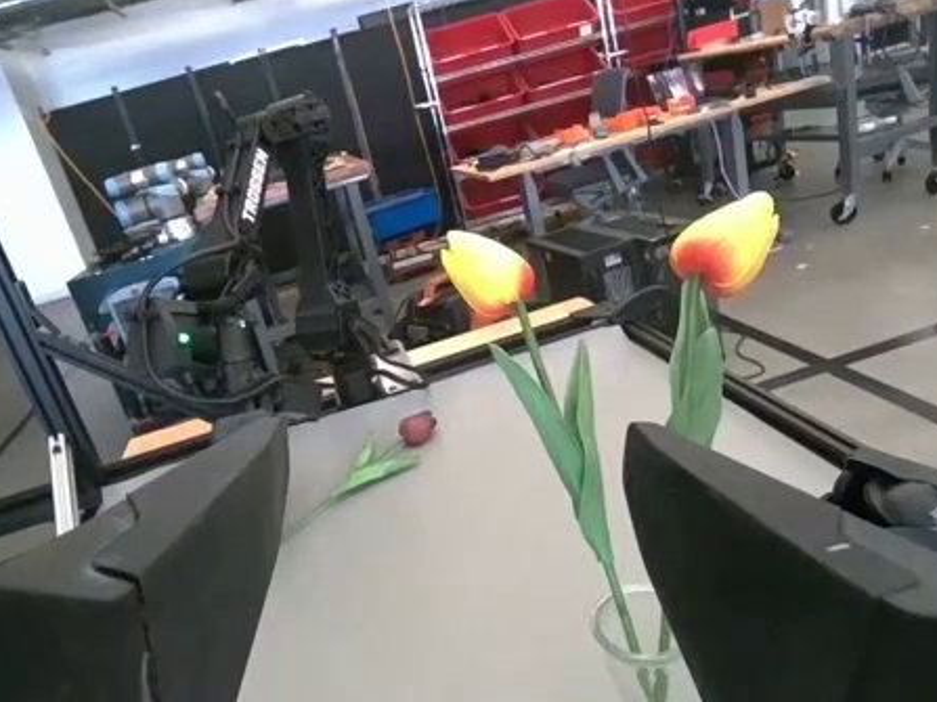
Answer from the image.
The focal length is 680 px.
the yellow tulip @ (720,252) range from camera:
26.1cm
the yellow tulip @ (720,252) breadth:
4.3cm
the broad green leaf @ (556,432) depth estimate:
30.6cm
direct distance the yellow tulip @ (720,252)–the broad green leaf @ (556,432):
10.3cm
